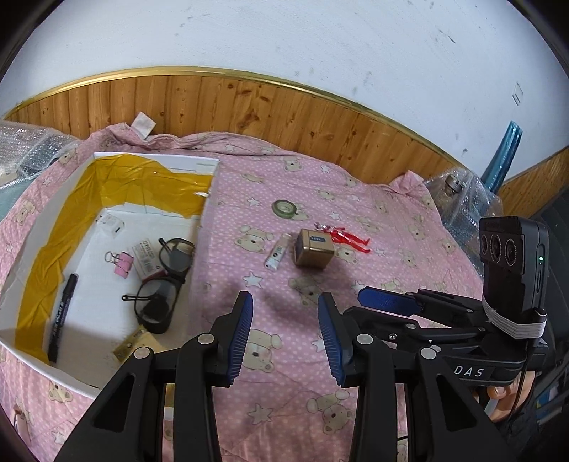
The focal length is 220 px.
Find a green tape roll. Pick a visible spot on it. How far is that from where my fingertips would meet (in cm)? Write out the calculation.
Where the fingertips would meet: at (283, 297), depth ≈ 13.1 cm
Green tape roll: at (284, 208), depth ≈ 45.2 cm
Forward = object depth - fingertip depth = 45.2 - 13.1 = 32.1 cm
Right of the fingertips ≈ 0.1 cm
Down from the fingertips ≈ -10.2 cm
Total distance = √(forward² + right² + down²) = √(32.1² + 0.1² + (-10.2)²) = 33.7 cm
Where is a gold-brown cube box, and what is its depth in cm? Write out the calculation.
Location: (315, 247)
Opposite edges: (311, 268), (316, 230)
Apparent size = √((316 - 311)² + (268 - 230)²) = 38 px
Physical size ≈ 6.2 cm
Depth = focal length × physical size / apparent size = 220 × 6.2 / 38 = 35.9 cm
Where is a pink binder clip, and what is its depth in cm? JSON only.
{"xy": [122, 262], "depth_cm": 24.7}
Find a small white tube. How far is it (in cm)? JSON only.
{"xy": [276, 253], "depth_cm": 35.1}
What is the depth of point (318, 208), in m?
0.486
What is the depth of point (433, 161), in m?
0.601
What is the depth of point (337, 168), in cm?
57.8
